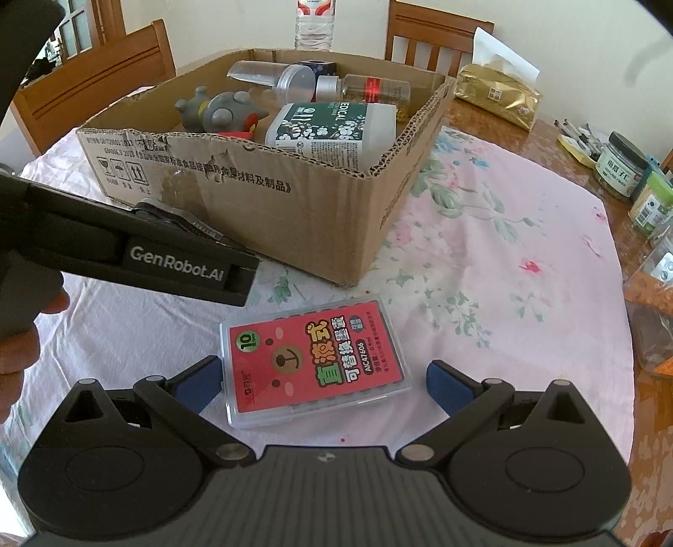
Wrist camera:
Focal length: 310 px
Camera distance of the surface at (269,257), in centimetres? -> Roughly 19.1 centimetres.
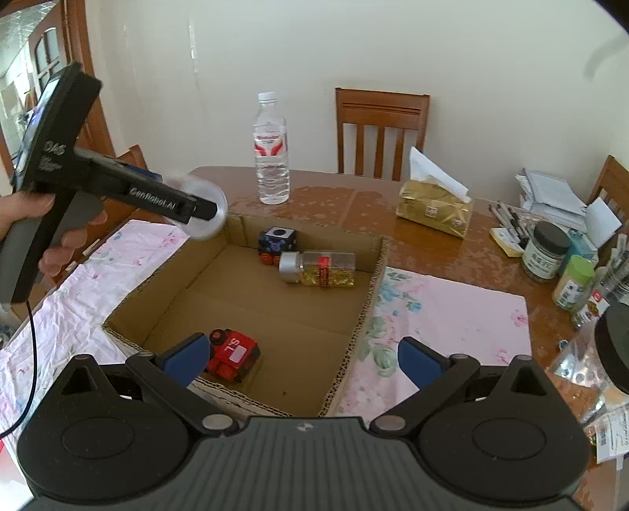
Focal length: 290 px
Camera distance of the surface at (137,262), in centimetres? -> Roughly 46.4 centimetres.
